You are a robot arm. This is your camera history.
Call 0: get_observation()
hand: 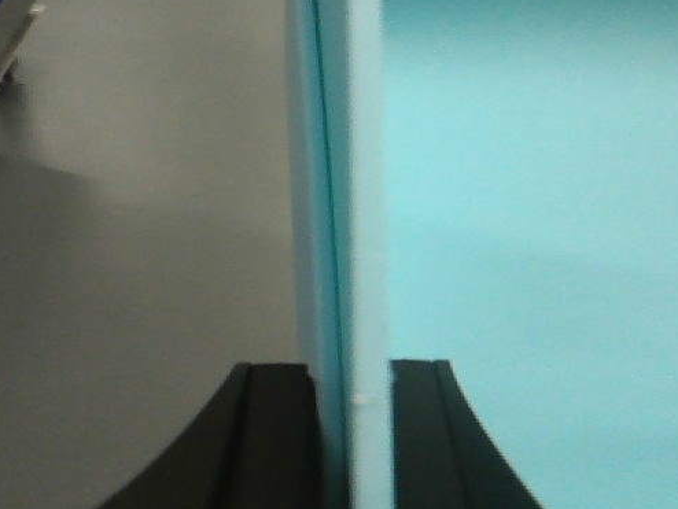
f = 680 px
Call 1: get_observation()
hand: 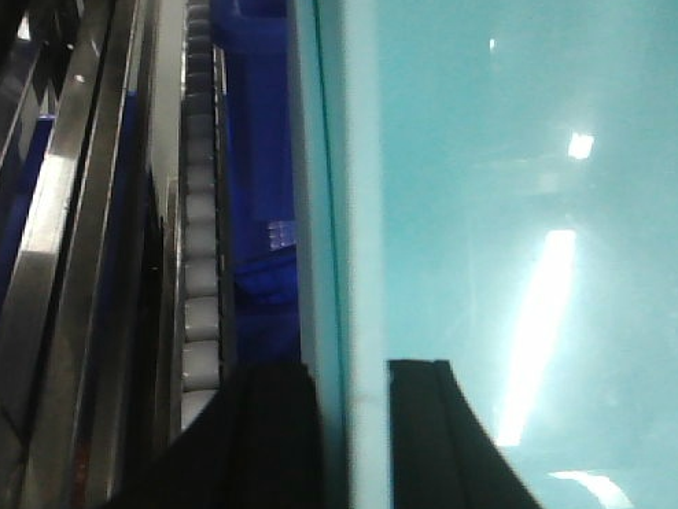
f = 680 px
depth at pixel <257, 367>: 4.1 in
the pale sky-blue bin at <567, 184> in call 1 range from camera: 8.1 in
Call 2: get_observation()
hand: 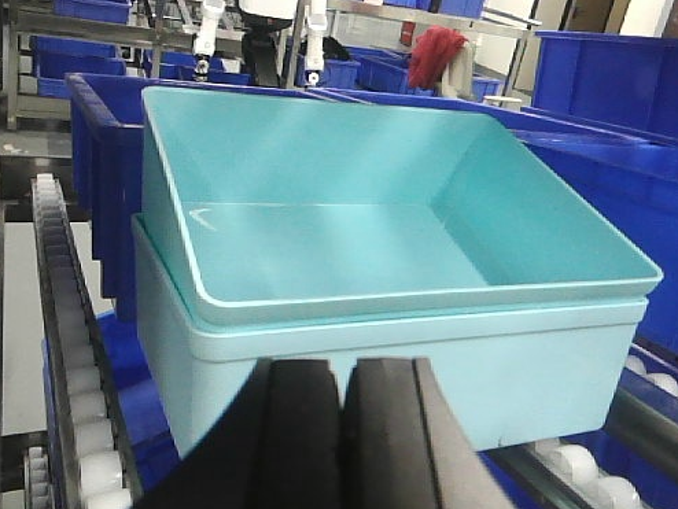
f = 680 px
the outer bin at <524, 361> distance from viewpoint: 17.0 in
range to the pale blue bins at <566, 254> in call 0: 8.2 in
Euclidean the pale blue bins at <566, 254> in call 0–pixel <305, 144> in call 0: 4.6 in
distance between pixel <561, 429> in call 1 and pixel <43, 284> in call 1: 13.4 in
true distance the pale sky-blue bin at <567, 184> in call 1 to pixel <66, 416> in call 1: 11.7 in
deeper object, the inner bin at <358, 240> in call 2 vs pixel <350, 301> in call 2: the inner bin at <358, 240> in call 2
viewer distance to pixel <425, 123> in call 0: 8.9 in
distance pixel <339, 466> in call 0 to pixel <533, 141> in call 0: 5.9 in
